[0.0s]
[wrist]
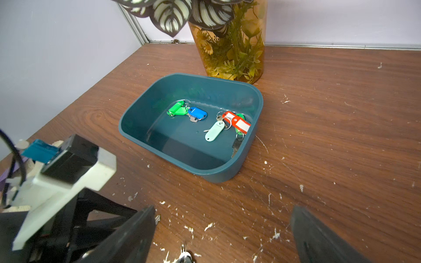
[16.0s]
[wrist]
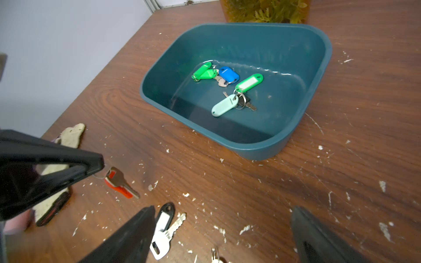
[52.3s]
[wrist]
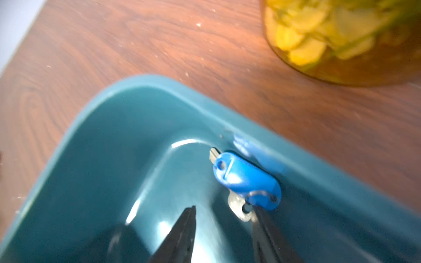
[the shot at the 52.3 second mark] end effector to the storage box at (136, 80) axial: 0.014 meters
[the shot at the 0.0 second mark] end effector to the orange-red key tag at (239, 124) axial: 0.200 meters
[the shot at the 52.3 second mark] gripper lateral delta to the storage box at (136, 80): left: 0.040 meters
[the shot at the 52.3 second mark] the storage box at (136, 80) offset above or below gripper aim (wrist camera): up: 0.076 meters
